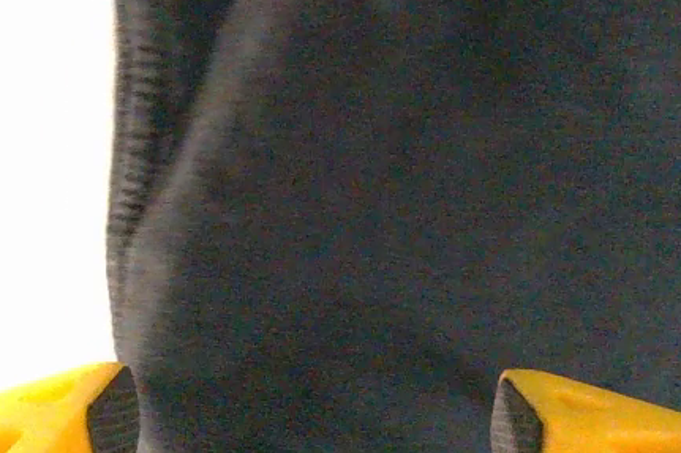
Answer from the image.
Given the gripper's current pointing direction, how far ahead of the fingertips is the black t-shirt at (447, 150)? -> 5.7 cm.
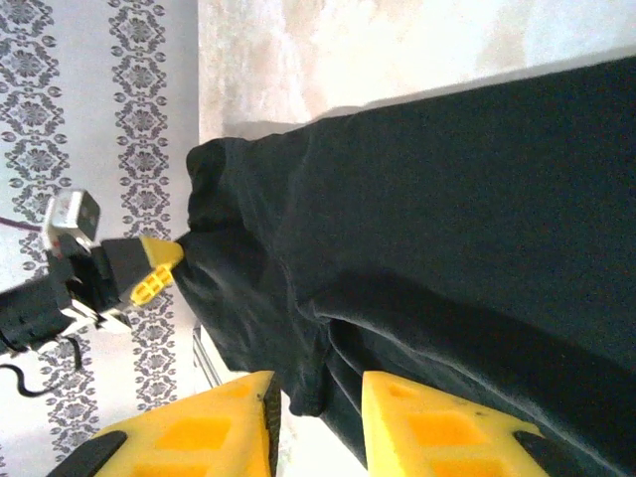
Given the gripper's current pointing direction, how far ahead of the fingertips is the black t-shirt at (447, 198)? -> 10.6 cm.
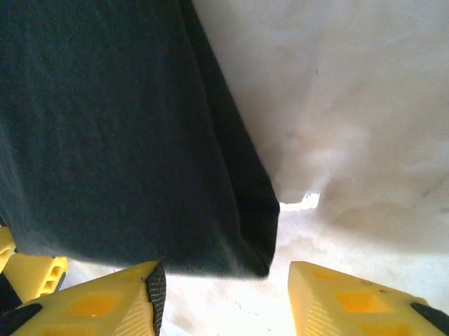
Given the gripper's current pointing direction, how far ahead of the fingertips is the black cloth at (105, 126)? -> 4.2 cm.
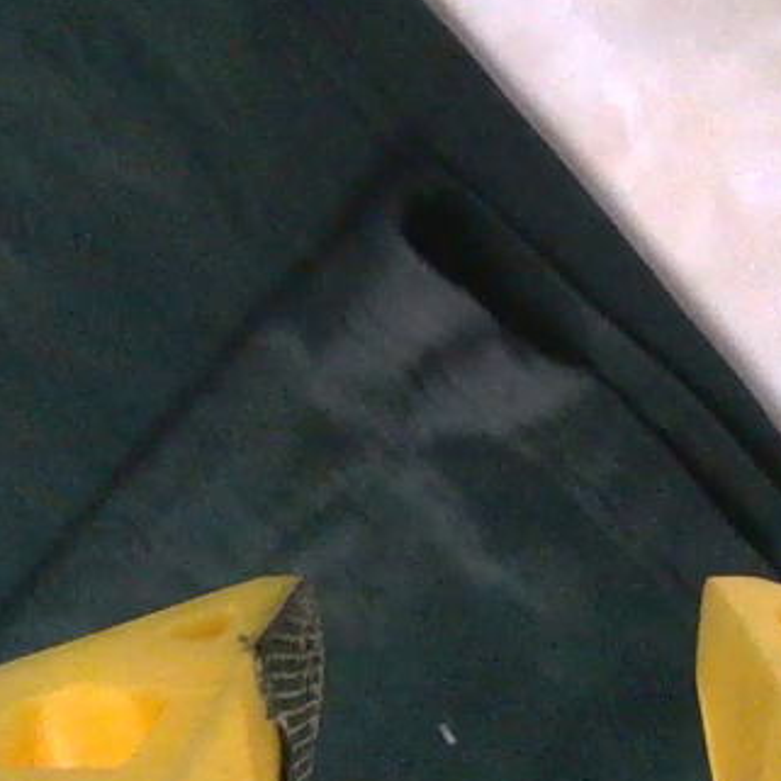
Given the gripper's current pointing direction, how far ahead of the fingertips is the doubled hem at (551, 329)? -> 8.5 cm.
